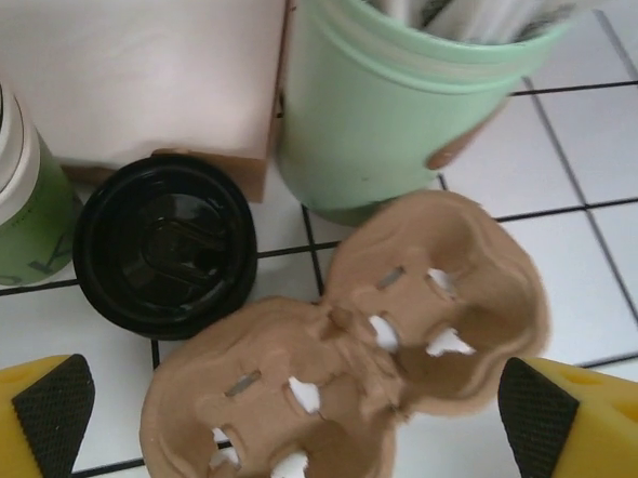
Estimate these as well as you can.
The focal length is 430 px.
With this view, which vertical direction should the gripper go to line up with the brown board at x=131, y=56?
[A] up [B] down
[A] up
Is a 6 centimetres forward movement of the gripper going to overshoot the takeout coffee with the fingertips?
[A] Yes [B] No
[B] No
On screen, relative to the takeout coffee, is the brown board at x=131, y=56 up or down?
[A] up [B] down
[A] up
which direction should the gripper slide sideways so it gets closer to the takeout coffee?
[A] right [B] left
[B] left
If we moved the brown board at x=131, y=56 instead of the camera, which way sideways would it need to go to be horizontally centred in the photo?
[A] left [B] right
[B] right
